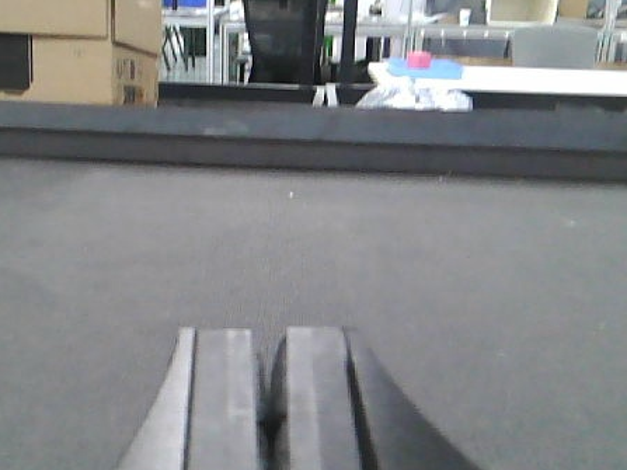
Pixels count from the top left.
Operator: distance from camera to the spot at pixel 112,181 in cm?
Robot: approx. 85 centimeters
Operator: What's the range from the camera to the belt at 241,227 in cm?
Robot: approx. 71 centimeters
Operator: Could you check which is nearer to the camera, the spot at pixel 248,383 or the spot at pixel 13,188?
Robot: the spot at pixel 248,383
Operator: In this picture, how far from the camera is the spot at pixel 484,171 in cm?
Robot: approx. 95 centimeters
